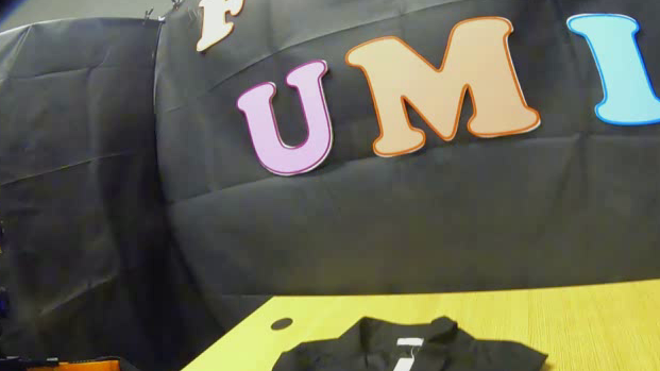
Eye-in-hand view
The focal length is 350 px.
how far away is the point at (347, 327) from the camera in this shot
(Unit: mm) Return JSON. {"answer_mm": 626}
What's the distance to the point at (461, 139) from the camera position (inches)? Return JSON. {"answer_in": 26.8}
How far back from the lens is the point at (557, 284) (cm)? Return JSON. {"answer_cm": 57.8}
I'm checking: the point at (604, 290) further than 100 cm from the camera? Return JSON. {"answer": false}
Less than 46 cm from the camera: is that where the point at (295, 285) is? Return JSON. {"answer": false}
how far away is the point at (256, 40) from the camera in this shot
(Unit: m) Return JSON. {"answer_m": 0.943}
